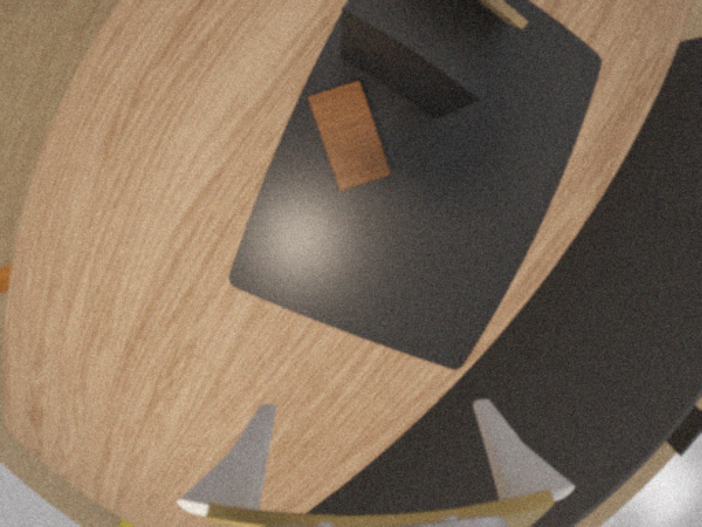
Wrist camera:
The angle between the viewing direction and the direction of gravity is 17 degrees.
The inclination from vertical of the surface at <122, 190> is 90 degrees.
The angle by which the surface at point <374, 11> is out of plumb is 90 degrees.
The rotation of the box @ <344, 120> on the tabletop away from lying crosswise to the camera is 72 degrees.
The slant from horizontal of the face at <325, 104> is 0 degrees.
